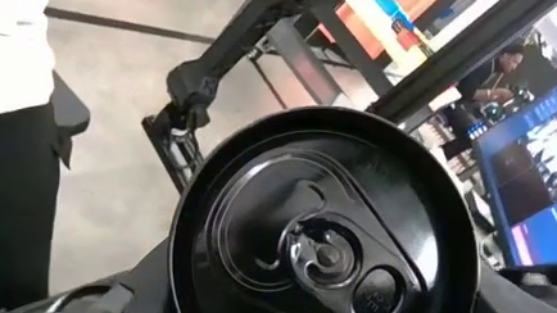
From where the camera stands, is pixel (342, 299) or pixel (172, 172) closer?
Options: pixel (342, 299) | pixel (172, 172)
pixel (342, 299)
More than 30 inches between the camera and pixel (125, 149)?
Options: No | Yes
Yes
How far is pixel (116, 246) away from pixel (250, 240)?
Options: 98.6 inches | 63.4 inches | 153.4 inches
63.4 inches
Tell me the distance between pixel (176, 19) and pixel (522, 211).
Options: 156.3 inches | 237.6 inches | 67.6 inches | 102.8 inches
102.8 inches
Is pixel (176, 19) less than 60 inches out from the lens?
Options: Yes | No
No
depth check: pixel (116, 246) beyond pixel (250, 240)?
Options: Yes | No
Yes
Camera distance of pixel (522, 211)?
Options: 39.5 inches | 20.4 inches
39.5 inches
